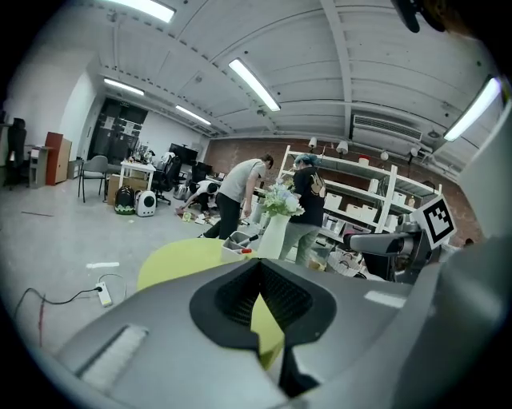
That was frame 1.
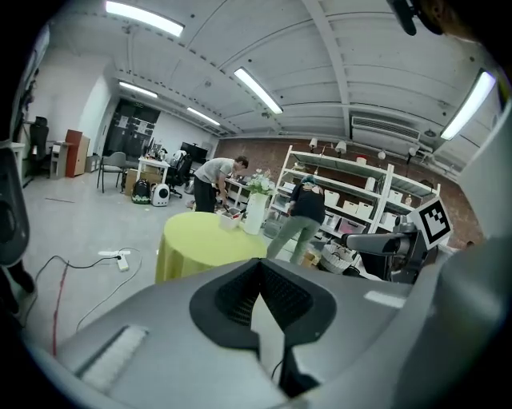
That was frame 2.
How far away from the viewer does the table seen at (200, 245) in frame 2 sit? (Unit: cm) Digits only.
41

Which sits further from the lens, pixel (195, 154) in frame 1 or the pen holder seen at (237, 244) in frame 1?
pixel (195, 154) in frame 1

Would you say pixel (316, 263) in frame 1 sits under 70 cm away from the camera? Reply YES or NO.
NO

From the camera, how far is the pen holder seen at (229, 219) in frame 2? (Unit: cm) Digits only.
62

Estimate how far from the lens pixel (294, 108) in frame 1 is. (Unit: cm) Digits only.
217

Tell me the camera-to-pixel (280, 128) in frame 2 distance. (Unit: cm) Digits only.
332

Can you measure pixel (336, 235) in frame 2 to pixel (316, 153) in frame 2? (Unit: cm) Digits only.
196

